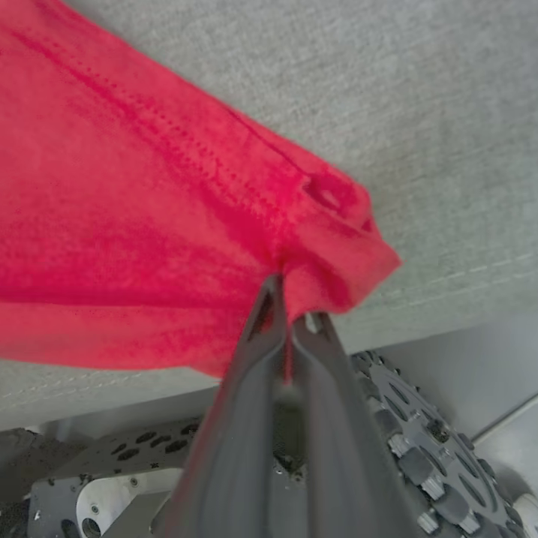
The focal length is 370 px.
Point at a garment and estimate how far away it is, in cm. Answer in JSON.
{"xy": [60, 212], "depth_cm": 11.4}
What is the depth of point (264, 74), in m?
0.096
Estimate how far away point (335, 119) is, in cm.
9.8
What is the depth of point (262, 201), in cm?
10.5
